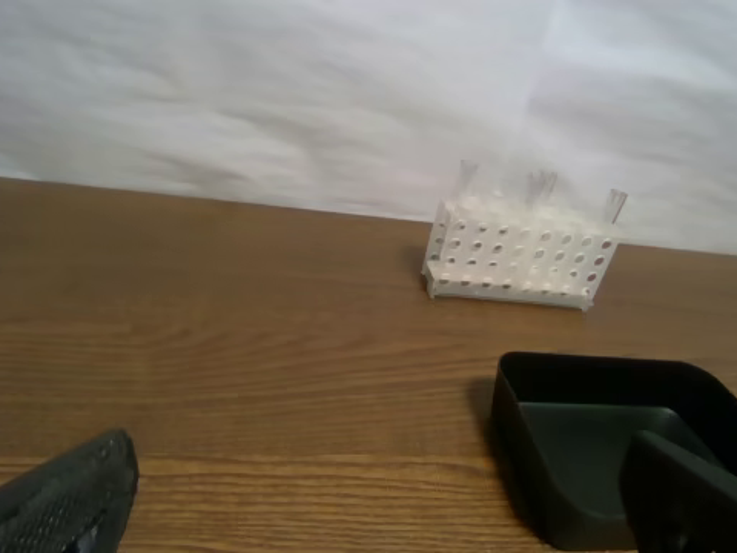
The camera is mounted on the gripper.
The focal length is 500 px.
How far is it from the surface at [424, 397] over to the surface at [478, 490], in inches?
Straight line: 3.2 in.
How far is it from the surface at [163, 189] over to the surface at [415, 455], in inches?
Straight line: 17.8 in.
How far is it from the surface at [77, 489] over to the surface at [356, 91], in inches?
Straight line: 21.5 in.
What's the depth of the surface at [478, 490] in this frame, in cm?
30.6 cm, roughly.
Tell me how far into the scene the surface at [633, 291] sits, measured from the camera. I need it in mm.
Roughly 588 mm.
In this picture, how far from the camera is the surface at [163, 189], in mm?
It's roughly 604 mm from the lens.
